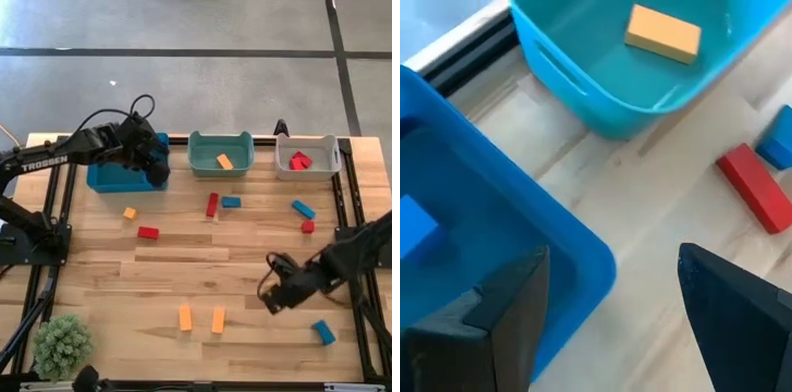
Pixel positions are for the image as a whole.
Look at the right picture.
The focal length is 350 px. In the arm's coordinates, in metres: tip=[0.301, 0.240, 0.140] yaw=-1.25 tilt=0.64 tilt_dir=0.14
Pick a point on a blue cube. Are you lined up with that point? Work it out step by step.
Blue cube: at (402, 228)
Spot straight below the gripper: (576, 282)
Gap right in the picture ≈ -0.111 m
Gap up in the picture ≈ 0.031 m
Picture right, in the arm's axes = (cos(yaw), sin(yaw)) = (cos(-1.25), sin(-1.25)) = (0.315, -0.949)
Picture up, in the arm's axes = (-sin(yaw), cos(yaw)) = (0.949, 0.315)
Move = gap right * picture right + gap up * picture up = -0.111 * (0.315, -0.949) + 0.031 * (0.949, 0.315) = (-0.006, 0.115) m
Goal = tip + move = (0.301, 0.240) + (-0.006, 0.115) = (0.295, 0.355) m
Distance to move = sqrt((-0.006)^2 + 0.115^2) = 0.115 m
Lined up (within 0.02 m)? 0.115 >= 0.02, so no
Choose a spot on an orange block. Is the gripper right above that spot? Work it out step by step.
Orange block: at (666, 32)
Spot straight below the gripper: (576, 282)
Gap right in the picture ≈ 0.071 m
Gap up in the picture ≈ 0.203 m
Picture right, in the arm's axes = (cos(yaw), sin(yaw)) = (cos(-1.25), sin(-1.25)) = (0.315, -0.949)
Picture up, in the arm's axes = (-sin(yaw), cos(yaw)) = (0.949, 0.315)
Move = gap right * picture right + gap up * picture up = 0.071 * (0.315, -0.949) + 0.203 * (0.949, 0.315) = (0.215, -0.003) m
Goal = tip + move = (0.301, 0.240) + (0.215, -0.003) = (0.516, 0.237) m
Distance to move = sqrt(0.215^2 + (-0.003)^2) = 0.215 m
Lined up (within 0.02 m)? 0.215 >= 0.02, so no
